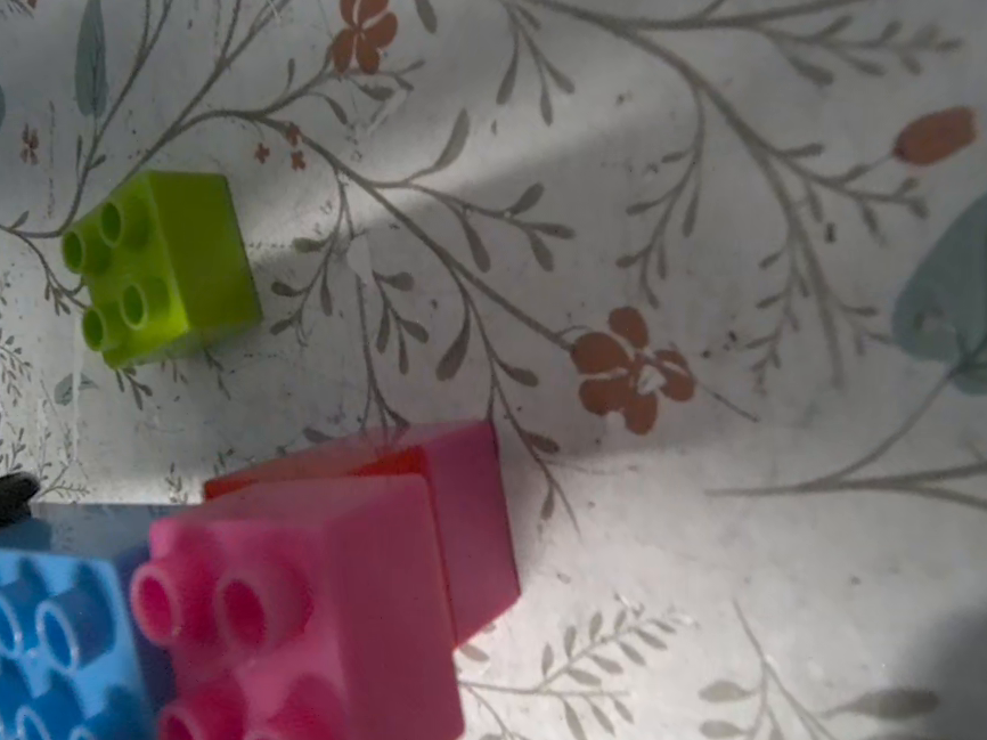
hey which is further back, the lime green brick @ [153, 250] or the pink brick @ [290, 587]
The lime green brick.
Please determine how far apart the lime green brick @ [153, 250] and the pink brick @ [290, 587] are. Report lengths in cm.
9.1 cm.
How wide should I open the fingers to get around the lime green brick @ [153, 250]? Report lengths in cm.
3.5 cm.
